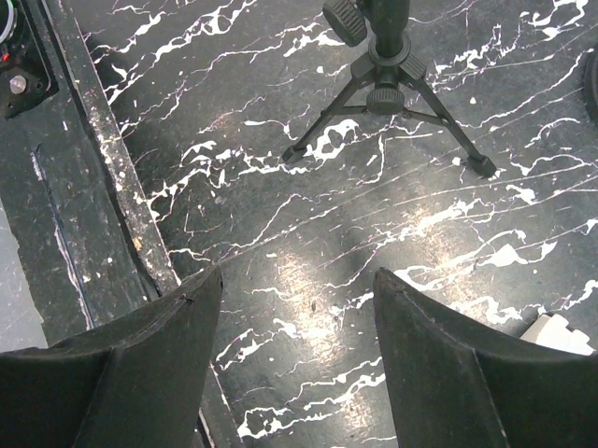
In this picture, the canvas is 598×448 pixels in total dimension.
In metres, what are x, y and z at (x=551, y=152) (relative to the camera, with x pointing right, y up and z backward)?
(0.187, 0.056, -0.269)

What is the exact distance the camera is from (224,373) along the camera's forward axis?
0.315 m

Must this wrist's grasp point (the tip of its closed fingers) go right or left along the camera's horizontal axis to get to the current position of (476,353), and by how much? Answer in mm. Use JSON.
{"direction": "right", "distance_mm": 33}

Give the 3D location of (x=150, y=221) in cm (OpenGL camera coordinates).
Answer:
(-13.9, 0.6, -34.3)

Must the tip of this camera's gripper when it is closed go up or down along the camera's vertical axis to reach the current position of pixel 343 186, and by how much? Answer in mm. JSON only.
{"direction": "up", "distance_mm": 54}

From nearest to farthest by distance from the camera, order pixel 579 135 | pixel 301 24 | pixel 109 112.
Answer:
pixel 579 135
pixel 301 24
pixel 109 112

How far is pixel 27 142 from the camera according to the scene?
381 mm

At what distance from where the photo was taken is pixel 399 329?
0.360 feet

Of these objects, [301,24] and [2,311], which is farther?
[2,311]

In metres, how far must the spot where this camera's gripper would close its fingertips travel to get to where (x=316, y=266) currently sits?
0.155

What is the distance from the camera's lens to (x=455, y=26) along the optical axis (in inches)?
11.41

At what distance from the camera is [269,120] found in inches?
12.61

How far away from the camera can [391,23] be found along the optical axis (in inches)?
7.72

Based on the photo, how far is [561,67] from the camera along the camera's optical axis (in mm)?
271

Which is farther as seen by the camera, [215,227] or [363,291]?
[215,227]

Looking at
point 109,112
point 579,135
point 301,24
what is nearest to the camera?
point 579,135

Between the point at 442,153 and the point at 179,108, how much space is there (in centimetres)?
23.7

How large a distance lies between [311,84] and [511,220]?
0.636 ft

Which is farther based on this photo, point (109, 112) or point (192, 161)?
point (109, 112)

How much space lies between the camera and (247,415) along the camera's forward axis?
0.308 meters

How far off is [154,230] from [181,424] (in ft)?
0.873

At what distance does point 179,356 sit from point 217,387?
0.807ft

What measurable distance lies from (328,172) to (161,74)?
19.1cm

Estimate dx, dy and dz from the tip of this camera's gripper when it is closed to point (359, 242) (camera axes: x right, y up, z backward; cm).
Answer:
(5.0, 0.8, -14.7)

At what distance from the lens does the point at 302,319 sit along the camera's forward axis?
303 millimetres

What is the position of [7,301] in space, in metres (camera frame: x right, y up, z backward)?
(-0.301, -0.075, -0.373)

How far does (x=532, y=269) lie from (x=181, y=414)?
0.865ft
